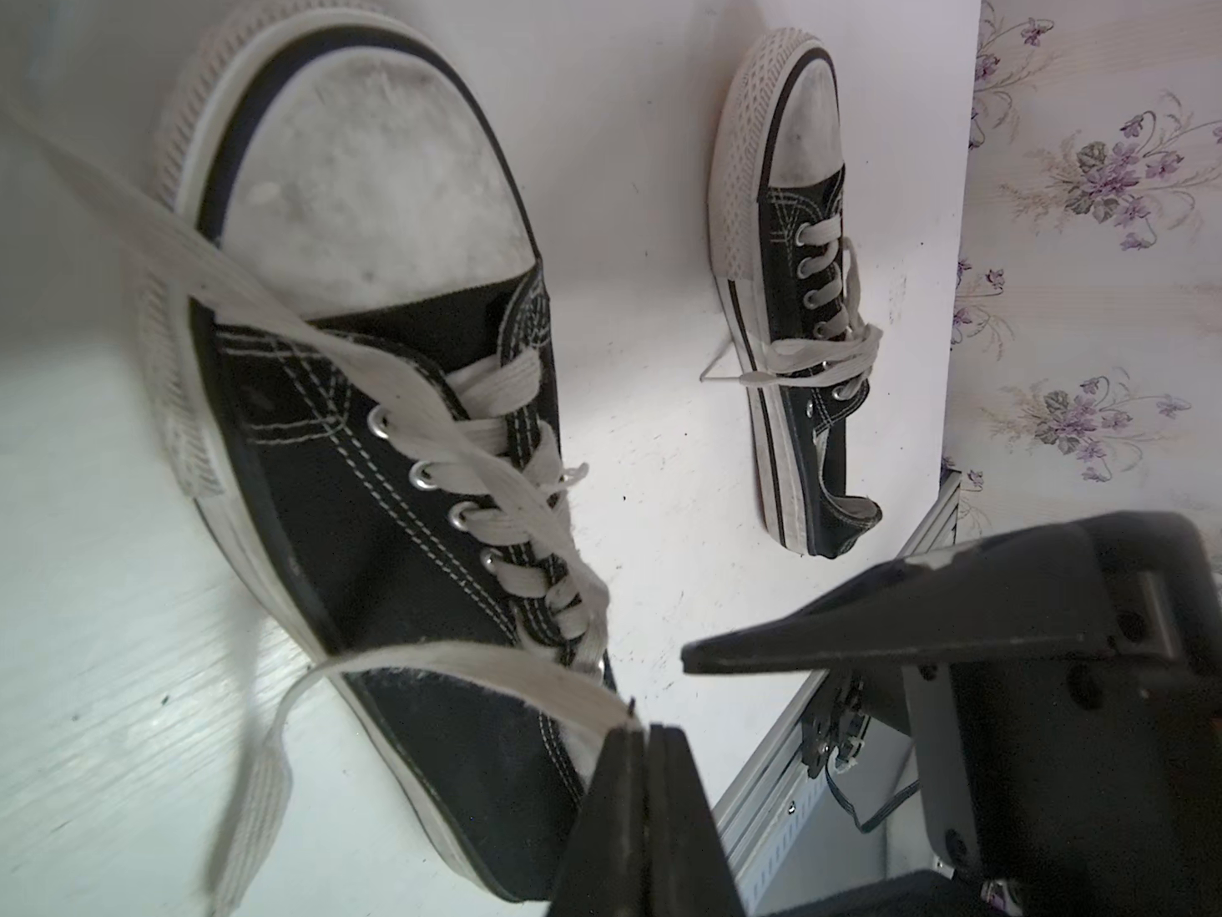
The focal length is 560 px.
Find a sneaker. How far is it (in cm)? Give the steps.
Pixel: (805, 342)
Opposite edges: (755, 45), (838, 556)
Apparent size = √((838 − 755)² + (556 − 45)²) = 518 px
Real size ≈ 24.6 cm
Distance = focal length × real size ÷ apparent size = 560 × 24.6 ÷ 518 = 26.6 cm
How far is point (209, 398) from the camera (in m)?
0.108
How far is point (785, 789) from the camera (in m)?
0.439
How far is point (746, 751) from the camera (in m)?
0.379
